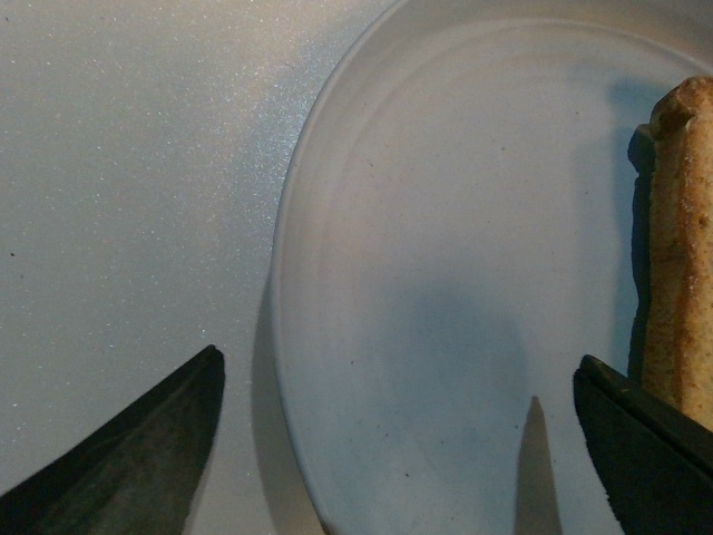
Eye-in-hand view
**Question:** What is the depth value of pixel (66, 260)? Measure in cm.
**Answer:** 10.6 cm.

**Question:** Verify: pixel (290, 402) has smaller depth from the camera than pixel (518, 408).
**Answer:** Yes.

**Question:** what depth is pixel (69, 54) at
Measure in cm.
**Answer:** 11.6 cm.

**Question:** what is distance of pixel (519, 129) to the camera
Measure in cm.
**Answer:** 12.9 cm.

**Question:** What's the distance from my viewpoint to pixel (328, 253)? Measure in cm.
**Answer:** 10.6 cm.

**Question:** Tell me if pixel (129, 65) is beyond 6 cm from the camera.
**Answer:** Yes.

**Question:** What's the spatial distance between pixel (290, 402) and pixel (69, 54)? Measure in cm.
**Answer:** 10.8 cm.

